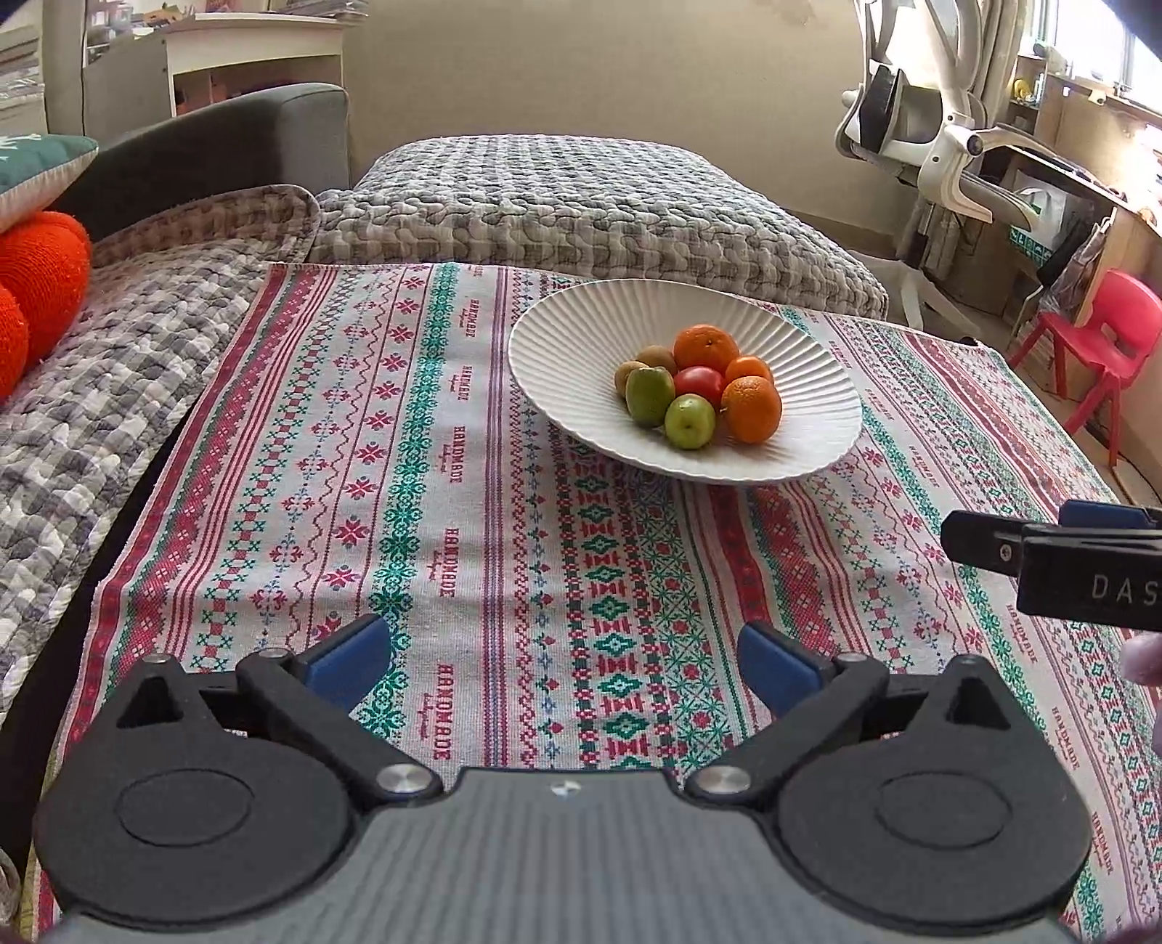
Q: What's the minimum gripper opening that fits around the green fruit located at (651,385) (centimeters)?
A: 3 centimeters
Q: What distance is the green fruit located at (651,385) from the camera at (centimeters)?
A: 29 centimeters
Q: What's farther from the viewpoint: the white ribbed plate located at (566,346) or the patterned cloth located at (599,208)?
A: the patterned cloth
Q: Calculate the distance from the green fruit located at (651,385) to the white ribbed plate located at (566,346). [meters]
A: 0.07 meters
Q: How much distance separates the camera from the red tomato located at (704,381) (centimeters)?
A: 29 centimeters
